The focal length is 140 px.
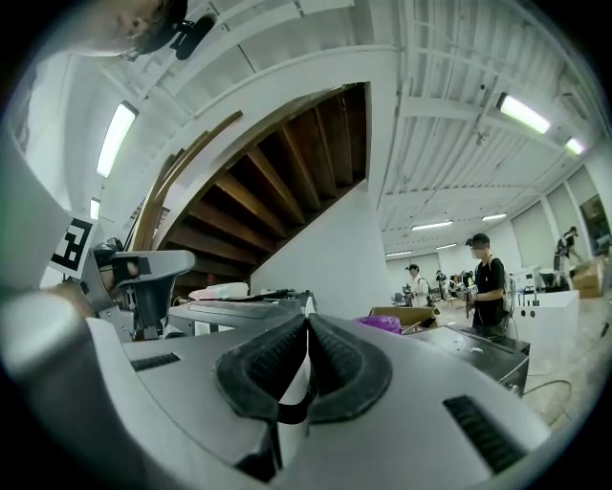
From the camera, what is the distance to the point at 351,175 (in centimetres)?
166.4

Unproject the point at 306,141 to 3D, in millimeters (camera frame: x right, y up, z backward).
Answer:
(-21, 848, -1048)

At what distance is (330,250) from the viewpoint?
5.941 ft

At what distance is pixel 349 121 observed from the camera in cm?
112.5

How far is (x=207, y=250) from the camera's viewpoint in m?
1.17

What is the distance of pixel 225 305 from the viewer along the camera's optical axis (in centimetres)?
51.4

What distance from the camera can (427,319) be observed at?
0.91 m

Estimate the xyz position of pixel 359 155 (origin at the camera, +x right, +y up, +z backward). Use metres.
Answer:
(0.614, 1.079, -1.557)

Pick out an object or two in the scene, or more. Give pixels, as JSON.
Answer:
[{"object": "white plastic scoop", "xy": [295, 383]}]

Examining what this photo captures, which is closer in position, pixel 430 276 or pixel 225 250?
pixel 225 250

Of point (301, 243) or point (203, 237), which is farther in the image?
point (301, 243)

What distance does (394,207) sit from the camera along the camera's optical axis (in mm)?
2802

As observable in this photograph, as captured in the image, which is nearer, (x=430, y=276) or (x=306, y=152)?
(x=306, y=152)

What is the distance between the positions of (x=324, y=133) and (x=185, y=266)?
1.33 meters

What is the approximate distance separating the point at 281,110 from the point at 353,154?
107.9cm

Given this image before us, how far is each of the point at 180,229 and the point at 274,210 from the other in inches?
35.59

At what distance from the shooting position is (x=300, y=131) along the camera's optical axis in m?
0.96

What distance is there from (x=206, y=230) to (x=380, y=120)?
179.0cm
